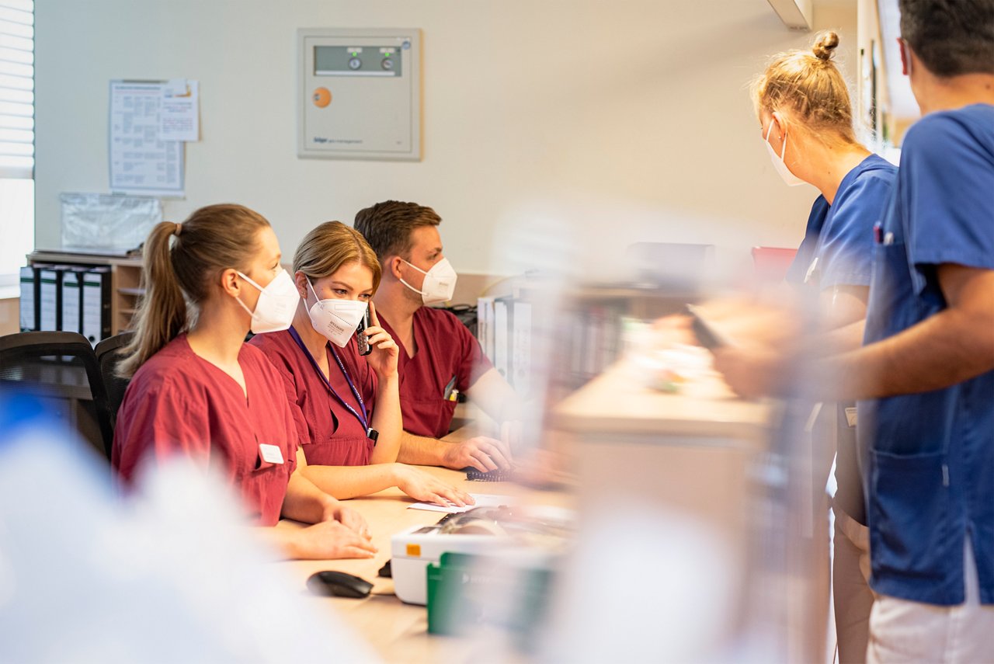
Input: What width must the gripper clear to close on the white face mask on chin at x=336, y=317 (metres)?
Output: 0.11
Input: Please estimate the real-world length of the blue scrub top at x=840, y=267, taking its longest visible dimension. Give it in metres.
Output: 0.64
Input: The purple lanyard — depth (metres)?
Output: 3.46
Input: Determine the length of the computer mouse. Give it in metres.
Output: 0.11
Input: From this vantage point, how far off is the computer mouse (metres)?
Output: 2.63
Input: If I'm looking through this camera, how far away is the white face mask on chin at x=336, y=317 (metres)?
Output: 3.43
